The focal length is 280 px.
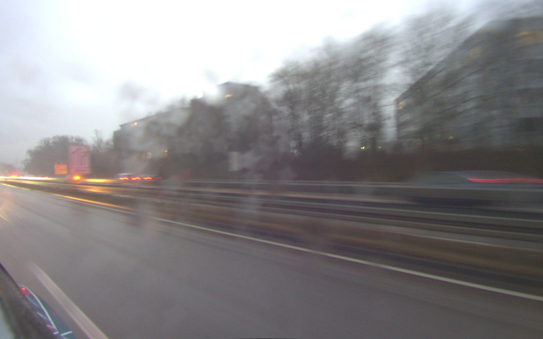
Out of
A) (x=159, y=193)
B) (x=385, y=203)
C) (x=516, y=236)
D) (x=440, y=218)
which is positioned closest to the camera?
(x=516, y=236)

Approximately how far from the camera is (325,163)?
1302 inches

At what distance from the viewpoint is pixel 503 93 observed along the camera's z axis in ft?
61.3

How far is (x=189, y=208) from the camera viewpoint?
11.4 m

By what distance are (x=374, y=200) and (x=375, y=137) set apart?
70.7 ft

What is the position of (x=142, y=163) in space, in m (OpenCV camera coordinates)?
(-27.31, -1.11, 62.01)

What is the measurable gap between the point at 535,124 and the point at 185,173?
38.8 metres

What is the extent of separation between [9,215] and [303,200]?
11.2 m

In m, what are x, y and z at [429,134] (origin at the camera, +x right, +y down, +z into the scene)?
(13.84, -2.87, 24.08)

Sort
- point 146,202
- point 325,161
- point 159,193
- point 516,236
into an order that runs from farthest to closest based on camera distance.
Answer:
point 325,161 > point 146,202 > point 159,193 > point 516,236

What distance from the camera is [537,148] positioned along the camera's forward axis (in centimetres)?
1677

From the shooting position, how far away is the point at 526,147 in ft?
62.9

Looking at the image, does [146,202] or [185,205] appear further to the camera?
[146,202]

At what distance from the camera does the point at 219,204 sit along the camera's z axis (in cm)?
865

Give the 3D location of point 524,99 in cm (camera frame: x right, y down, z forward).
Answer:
(1837, -483, 2012)

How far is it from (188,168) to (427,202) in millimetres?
43600

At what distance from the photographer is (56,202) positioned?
1910cm

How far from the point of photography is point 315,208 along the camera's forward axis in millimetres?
6458

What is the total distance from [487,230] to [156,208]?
1040 centimetres

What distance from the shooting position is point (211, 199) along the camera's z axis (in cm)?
894

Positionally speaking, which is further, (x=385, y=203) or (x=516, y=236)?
(x=385, y=203)

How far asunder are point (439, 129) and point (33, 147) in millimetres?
31795

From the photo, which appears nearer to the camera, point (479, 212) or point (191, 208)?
point (479, 212)
